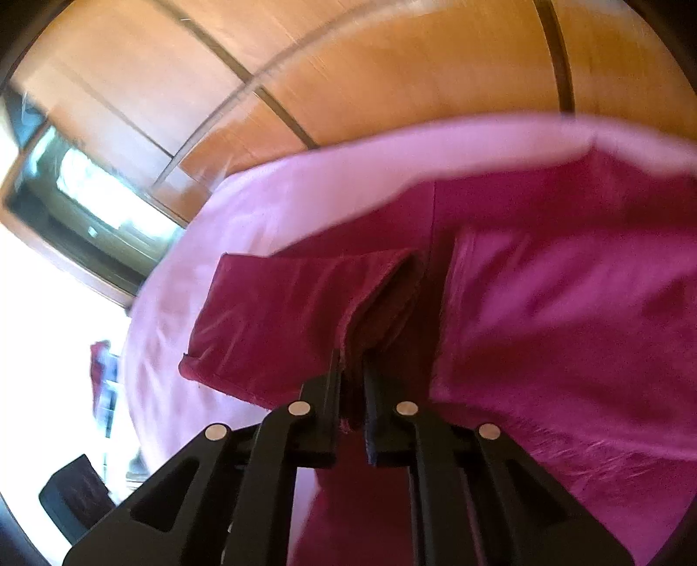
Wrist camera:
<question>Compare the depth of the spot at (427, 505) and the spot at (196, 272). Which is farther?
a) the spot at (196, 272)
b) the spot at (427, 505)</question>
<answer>a)</answer>
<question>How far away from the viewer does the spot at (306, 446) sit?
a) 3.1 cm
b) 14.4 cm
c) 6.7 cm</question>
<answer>c)</answer>
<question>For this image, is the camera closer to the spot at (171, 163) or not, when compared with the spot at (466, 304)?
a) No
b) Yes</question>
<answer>a)</answer>
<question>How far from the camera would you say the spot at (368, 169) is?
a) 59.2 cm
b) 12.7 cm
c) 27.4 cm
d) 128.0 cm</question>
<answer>c)</answer>
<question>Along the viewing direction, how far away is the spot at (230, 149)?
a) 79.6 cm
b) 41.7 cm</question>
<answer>b)</answer>
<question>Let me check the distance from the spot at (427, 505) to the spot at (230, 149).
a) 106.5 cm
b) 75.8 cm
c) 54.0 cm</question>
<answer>c)</answer>
